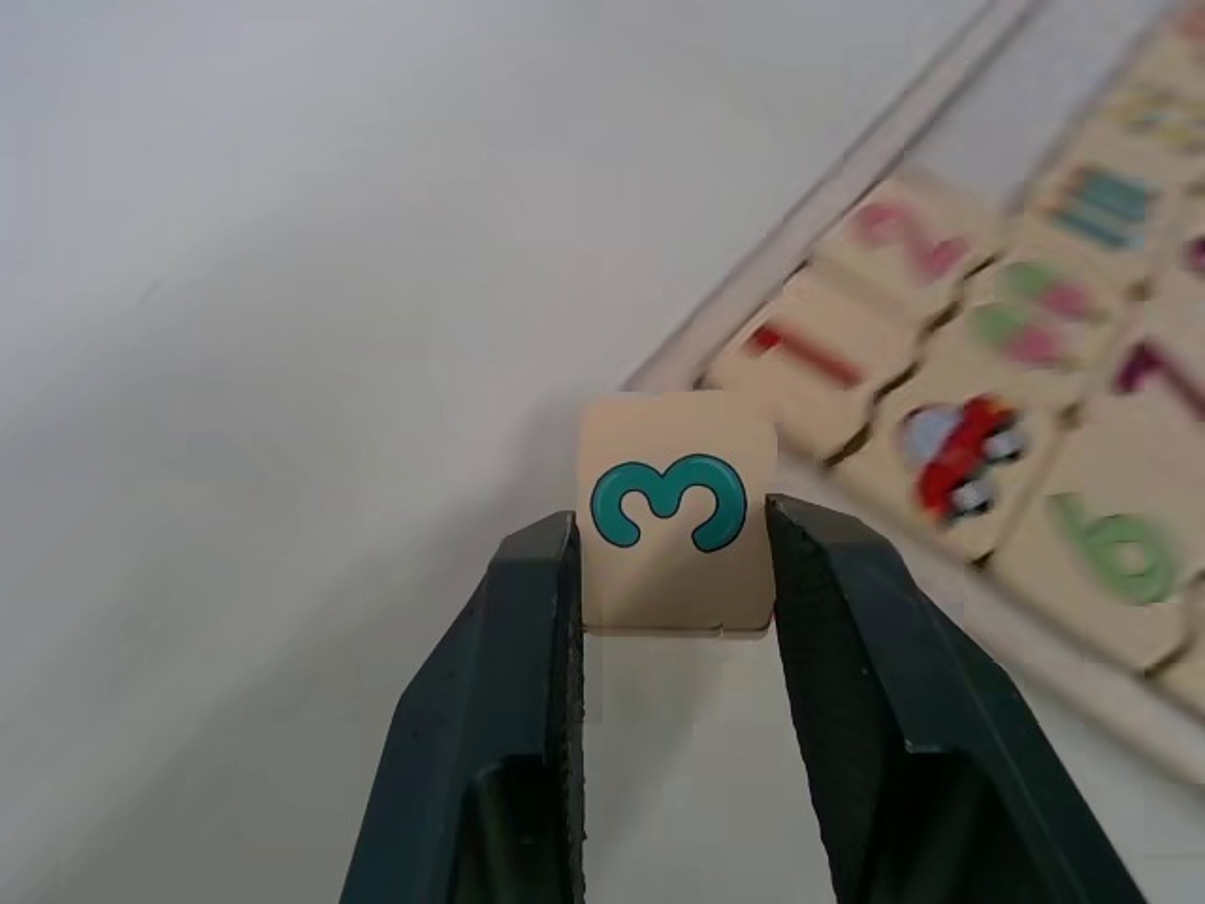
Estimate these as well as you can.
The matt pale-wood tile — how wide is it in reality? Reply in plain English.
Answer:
To grasp the matt pale-wood tile, the gripper must open about 2.4 cm.
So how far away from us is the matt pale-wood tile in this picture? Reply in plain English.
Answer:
Seen from the camera, the matt pale-wood tile lies at a depth of 9.6 cm.
